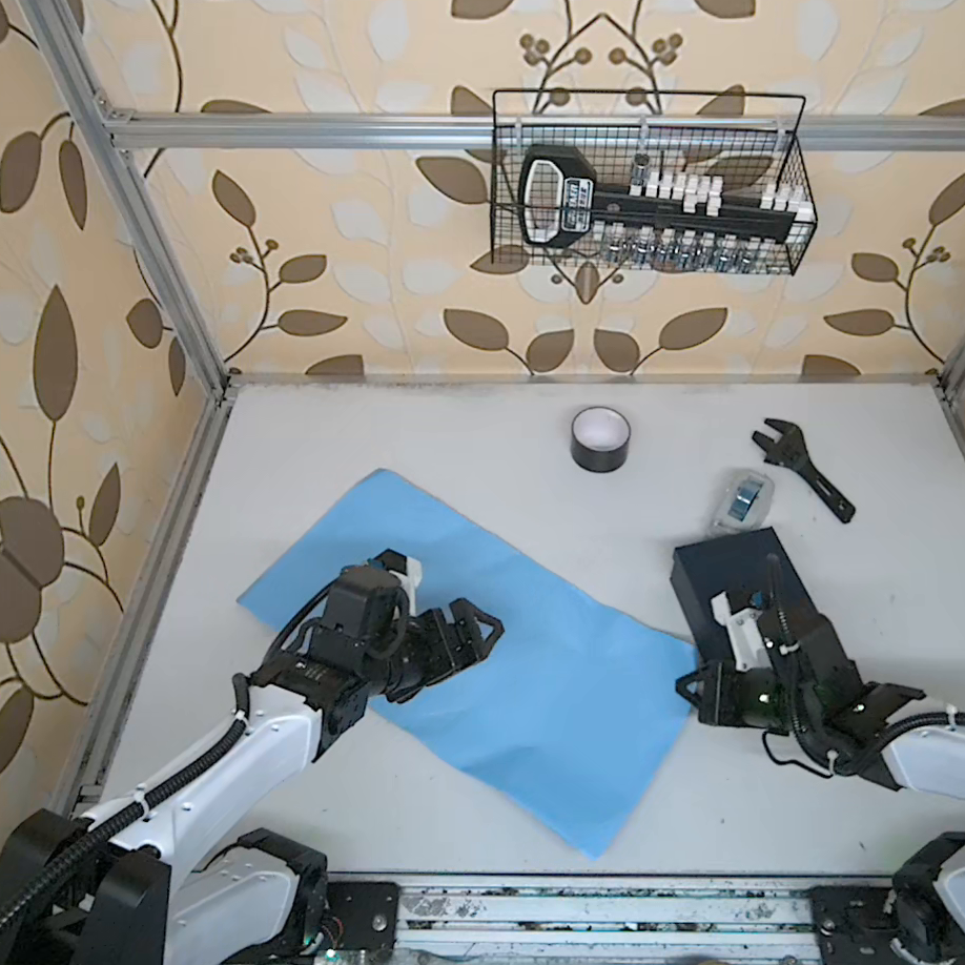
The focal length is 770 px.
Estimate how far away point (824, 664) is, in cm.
69.6
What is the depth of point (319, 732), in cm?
60.0
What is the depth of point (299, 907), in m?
0.654
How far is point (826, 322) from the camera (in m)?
1.182
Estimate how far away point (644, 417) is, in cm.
117.7
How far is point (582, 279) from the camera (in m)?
1.116
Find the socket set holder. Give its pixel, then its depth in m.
(662, 220), 0.858 m
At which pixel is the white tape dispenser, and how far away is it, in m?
(744, 502), 1.021 m
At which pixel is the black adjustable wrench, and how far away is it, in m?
(789, 449), 1.127 m
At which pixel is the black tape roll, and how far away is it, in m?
(599, 434), 1.145 m
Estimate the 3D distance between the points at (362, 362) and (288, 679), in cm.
71.0
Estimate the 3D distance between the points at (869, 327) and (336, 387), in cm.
83.3
